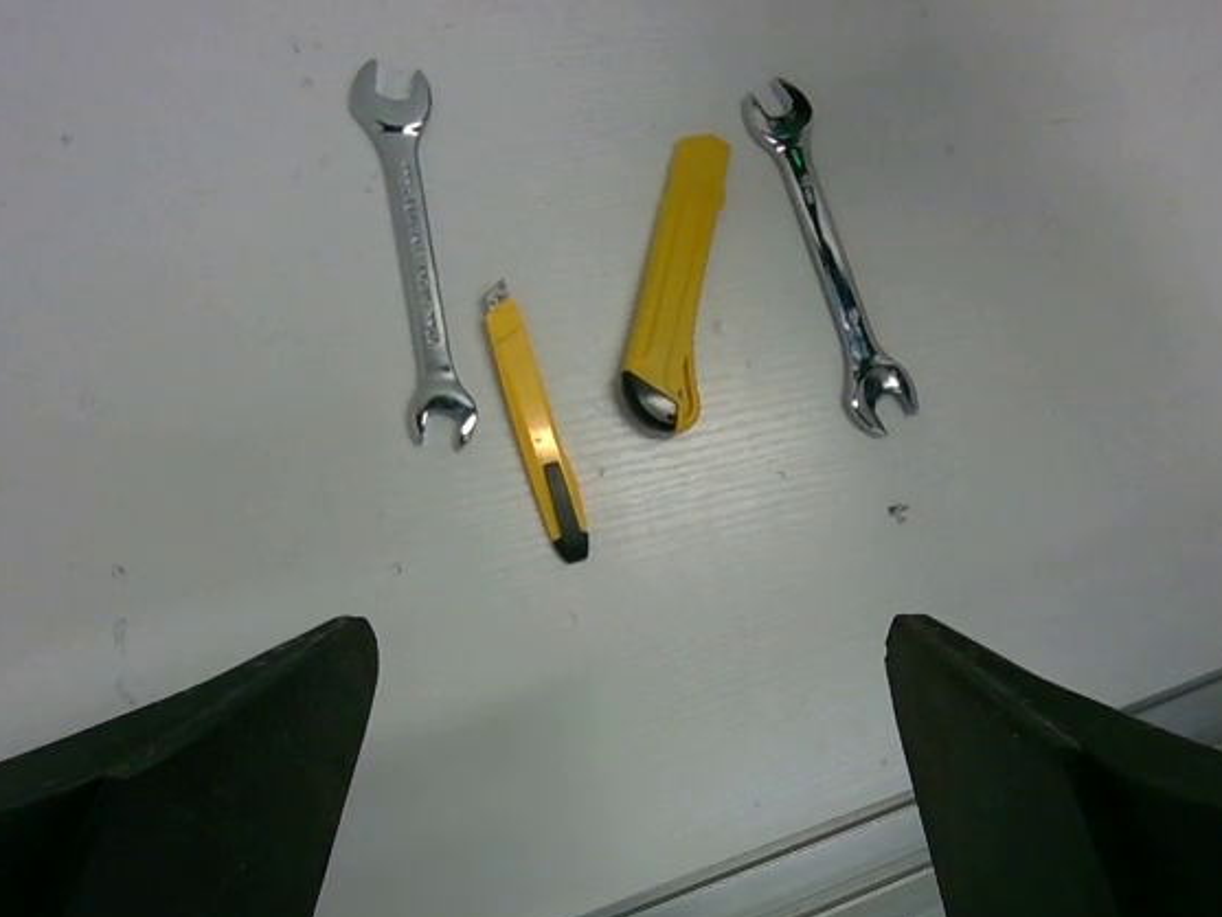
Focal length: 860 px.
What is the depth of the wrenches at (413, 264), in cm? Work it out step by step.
True size ≈ 12.2 cm
Opposite edges: (390, 97), (435, 416)
Size in the image = √((435 − 390)² + (416 − 97)²) = 322 px
Distance = focal length × true size / size in the image = 860 × 12.2 / 322 = 32.6 cm
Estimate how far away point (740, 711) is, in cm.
34.0
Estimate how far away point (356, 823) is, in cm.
30.1
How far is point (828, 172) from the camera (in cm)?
36.4
